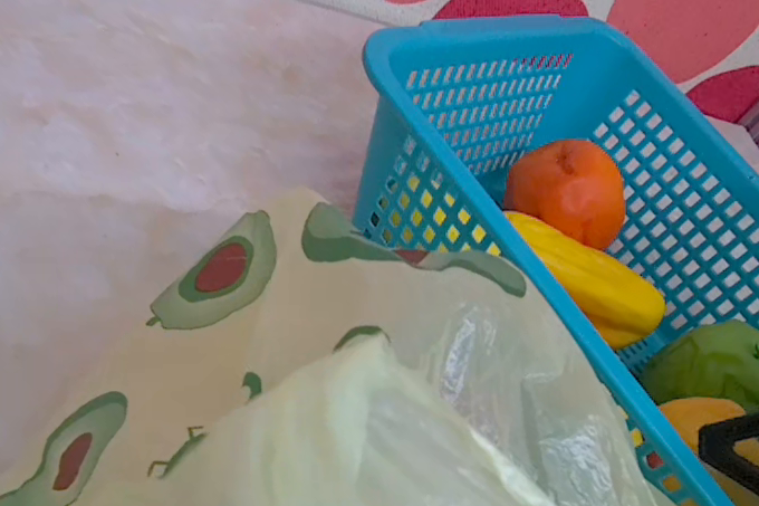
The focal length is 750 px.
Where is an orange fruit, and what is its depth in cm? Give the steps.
Pixel: (560, 185)
Opposite edges: (517, 160), (625, 211)
Span in pixels = sqrt((625 - 517)^2 + (211 - 160)^2) = 119 px
Actual span: about 6.6 cm
Distance from the camera = focal length * actual span / span in pixels = 750 * 6.6 / 119 = 41.6 cm
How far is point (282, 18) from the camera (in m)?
0.536
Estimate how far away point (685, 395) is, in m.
0.392
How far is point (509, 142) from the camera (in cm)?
47.6
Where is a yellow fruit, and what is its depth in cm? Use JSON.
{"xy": [621, 302], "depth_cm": 39.7}
